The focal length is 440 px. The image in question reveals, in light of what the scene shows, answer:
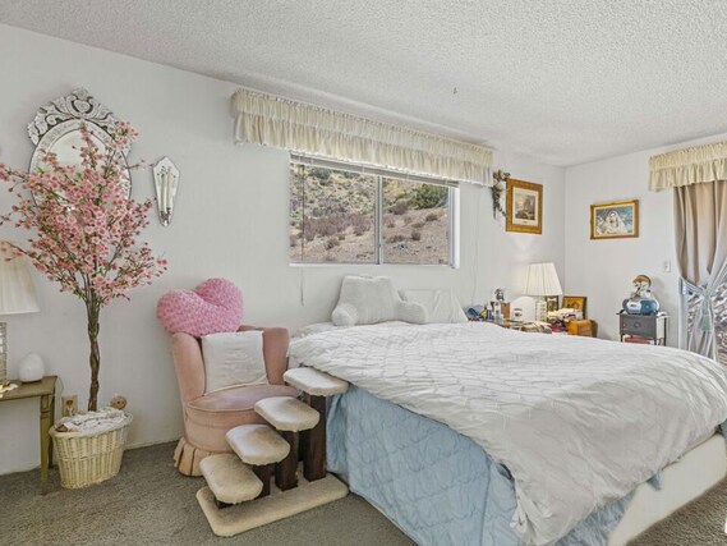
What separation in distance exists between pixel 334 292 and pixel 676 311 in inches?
130

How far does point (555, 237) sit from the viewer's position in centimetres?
498

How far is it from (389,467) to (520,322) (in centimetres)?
270

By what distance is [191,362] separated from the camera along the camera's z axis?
236 centimetres

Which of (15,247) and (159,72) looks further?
(159,72)

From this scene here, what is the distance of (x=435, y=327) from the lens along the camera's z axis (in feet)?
9.75

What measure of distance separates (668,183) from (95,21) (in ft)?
15.2

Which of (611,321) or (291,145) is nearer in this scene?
(291,145)

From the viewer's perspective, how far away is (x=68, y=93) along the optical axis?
2.52 metres

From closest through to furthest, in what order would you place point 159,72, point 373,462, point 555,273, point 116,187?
point 373,462 → point 116,187 → point 159,72 → point 555,273

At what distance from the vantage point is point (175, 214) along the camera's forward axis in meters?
2.81

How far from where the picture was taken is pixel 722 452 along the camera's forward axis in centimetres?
212

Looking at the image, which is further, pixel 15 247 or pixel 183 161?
pixel 183 161

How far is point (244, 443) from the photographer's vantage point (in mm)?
1972

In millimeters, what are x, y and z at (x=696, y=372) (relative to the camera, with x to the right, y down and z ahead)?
(1560, 466, 1997)

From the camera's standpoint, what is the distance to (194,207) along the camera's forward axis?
2.87 meters

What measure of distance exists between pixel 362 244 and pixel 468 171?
129cm

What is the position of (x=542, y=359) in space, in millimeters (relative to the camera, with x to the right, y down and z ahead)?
(877, 425, 2116)

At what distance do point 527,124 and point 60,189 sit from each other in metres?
3.33

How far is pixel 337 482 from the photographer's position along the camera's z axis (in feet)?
7.01

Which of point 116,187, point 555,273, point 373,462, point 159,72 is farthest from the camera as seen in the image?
point 555,273

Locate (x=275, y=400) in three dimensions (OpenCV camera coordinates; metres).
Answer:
(-0.44, 0.64, 2.20)

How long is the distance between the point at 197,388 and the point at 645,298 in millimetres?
3992
